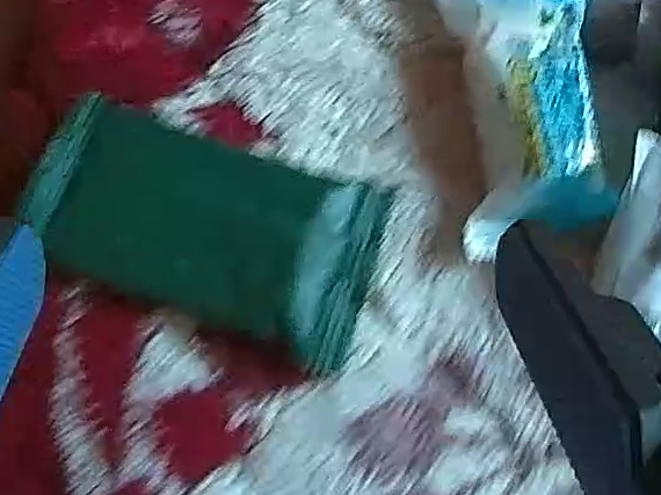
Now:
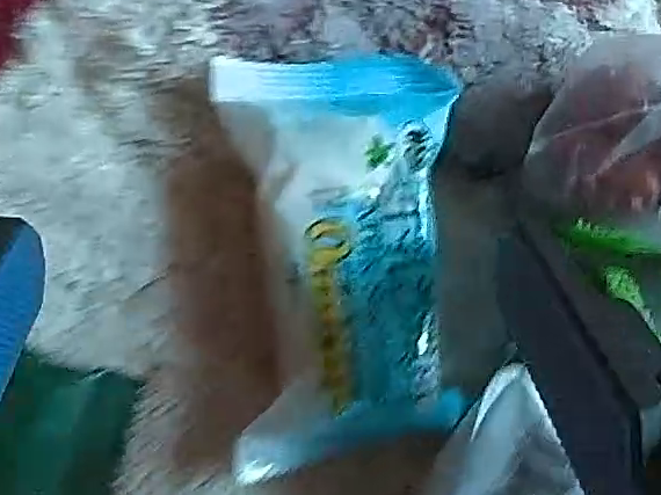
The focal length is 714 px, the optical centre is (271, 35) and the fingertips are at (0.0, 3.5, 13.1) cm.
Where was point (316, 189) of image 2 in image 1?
[509, 38]
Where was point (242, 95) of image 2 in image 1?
out of view
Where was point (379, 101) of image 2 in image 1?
out of view
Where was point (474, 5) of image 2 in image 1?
out of view
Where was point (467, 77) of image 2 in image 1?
out of view
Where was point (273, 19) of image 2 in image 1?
out of view
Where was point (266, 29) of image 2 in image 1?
out of view
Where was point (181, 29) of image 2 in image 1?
out of view
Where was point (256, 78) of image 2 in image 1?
out of view
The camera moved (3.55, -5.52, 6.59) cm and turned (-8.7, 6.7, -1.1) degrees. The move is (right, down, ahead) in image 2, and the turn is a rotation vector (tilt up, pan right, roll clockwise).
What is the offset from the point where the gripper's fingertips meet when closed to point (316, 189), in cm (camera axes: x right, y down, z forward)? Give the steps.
Same point in image 1: (509, 38)
Lens distortion: small
Corrected for the turn = (509, 38) rotated by (8.7, -6.7, 1.1) degrees = (422, -66)
Parallax in y = -66 − 189 = -255 px
Pixels from centre = -66 − 35 = -101 px
Depth = (focal length × move down − pixels from centre × move ahead) ÷ parallax = (714 × (-5.52) − (-101) × 6.59) ÷ (-255) = (-3941.28 − (-665.59)) ÷ (-255) = -3275.69 ÷ (-255) = 12.8 cm
Right of the camera = (x − centre x) × depth ÷ focal length = (316 − 271) × 12.8 ÷ 714 = 0.8 cm
Down from the camera = (y − centre y) × depth ÷ focal length = (189 − 35) × 12.8 ÷ 714 = 2.8 cm
Offset = (right, down, depth) − fingertips = (0.8, 2.8, 12.8) − (0.0, 3.5, 13.1) = (0.8, -0.7, -0.3) cm
Would the fingertips close on that exact spot? yes
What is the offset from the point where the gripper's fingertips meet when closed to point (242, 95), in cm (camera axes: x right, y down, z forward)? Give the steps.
Same point in image 1: out of view, so can't triangulate
Depth ≈ 13.9 cm
Right of the camera = (x − centre x) × depth ÷ focal length = (242 − 271) × 13.9 ÷ 714 = -0.6 cm
Down from the camera = (y − centre y) × depth ÷ focal length = (95 − 35) × 13.9 ÷ 714 = 1.2 cm
Offset = (right, down, depth) − fingertips = (-0.6, 1.2, 13.9) − (0.0, 3.5, 13.1) = (-0.6, -2.3, 0.8) cm
Would the fingertips close on that exact spot? no
